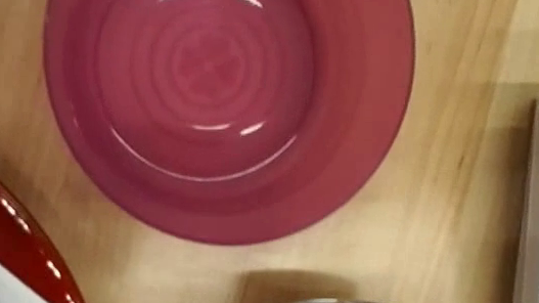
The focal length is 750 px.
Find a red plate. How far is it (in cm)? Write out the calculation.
Position in the image: (230, 46)
Edge pixels: (45, 67), (412, 67)
Size in the image = 412 − 45 = 367 px
Physical size ≈ 13.4 cm
Distance from the camera = focal length × physical size / size in the image = 750 × 13.4 / 367 = 27.4 cm
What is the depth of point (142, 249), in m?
0.283
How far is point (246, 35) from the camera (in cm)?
27.4
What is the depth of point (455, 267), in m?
0.309
